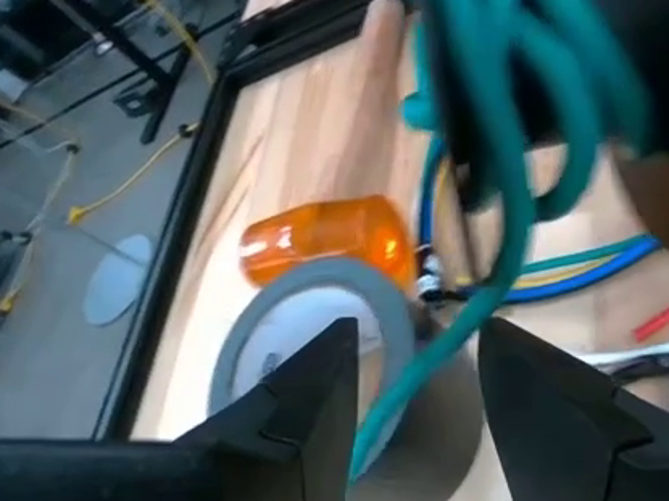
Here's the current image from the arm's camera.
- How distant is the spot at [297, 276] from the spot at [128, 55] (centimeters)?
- Just about 285.9 centimeters.
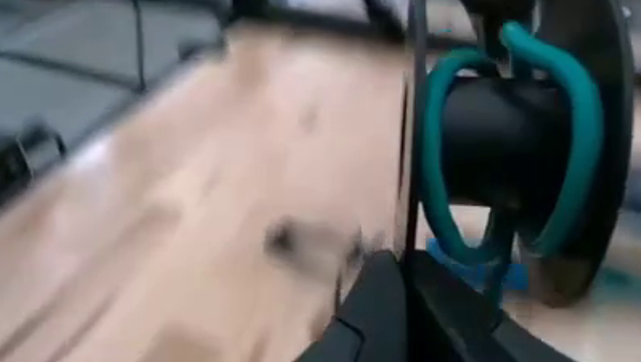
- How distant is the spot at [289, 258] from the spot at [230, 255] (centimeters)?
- Just about 4.5 centimeters.
